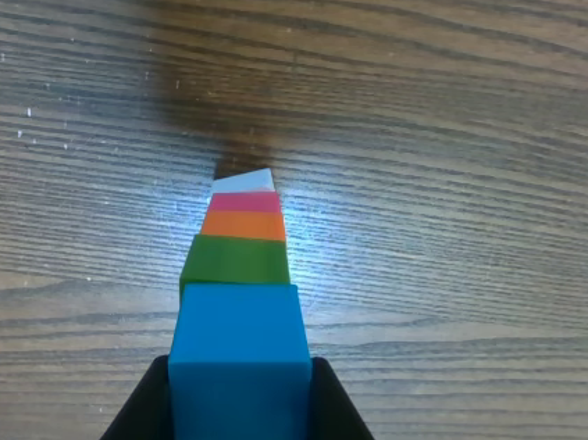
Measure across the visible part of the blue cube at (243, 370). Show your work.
Actual size ≈ 2.6 cm
Edges: (168, 370), (310, 370)
Apparent size = 310 − 168 = 142 px
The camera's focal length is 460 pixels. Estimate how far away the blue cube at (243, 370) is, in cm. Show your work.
Distance from the camera = focal length × actual size / apparent size = 460 × 2.6 / 142 = 8.4 cm
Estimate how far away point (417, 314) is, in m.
0.222
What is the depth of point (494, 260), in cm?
21.0
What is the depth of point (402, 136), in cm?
19.0
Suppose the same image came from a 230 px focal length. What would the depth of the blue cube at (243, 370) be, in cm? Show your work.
Distance from the camera = focal length × actual size / apparent size = 230 × 2.6 / 142 = 4.2 cm
